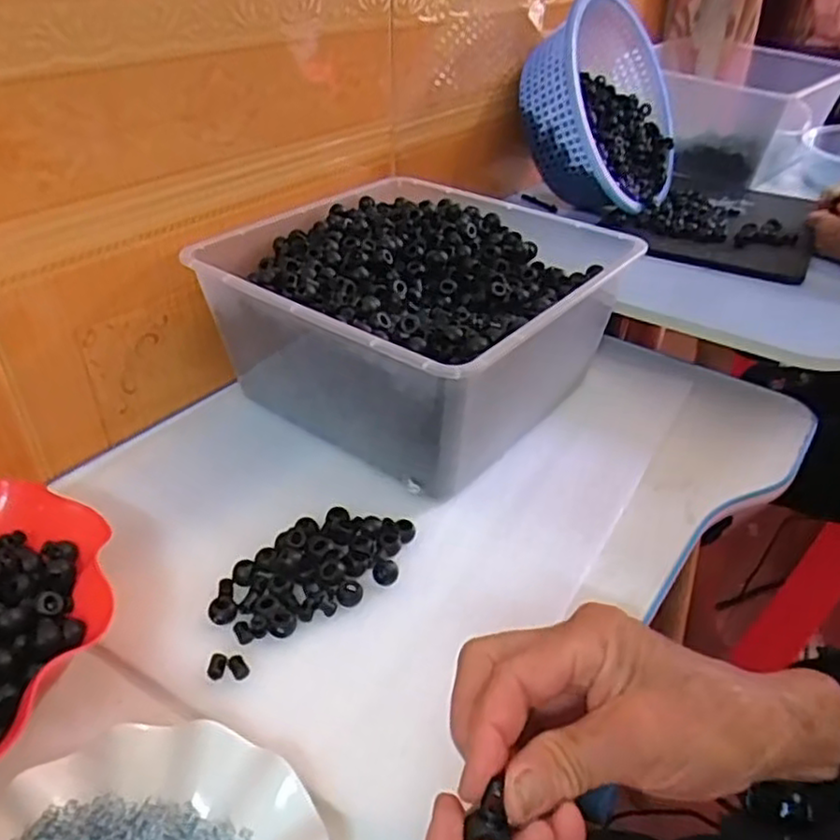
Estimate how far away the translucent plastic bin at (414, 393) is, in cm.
62.6
